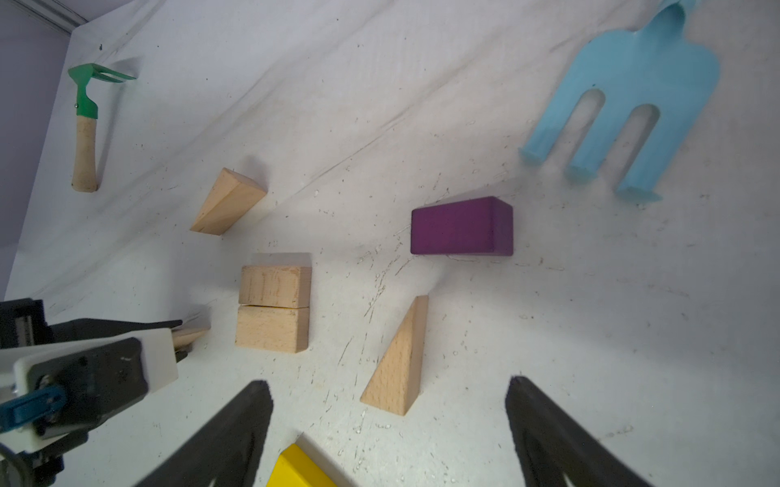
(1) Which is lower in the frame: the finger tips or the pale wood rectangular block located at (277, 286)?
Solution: the finger tips
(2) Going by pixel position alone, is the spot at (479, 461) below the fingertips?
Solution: yes
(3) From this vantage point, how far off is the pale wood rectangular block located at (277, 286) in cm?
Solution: 21 centimetres
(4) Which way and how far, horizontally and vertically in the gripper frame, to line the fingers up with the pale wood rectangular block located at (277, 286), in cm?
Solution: 8 centimetres left, 4 centimetres down
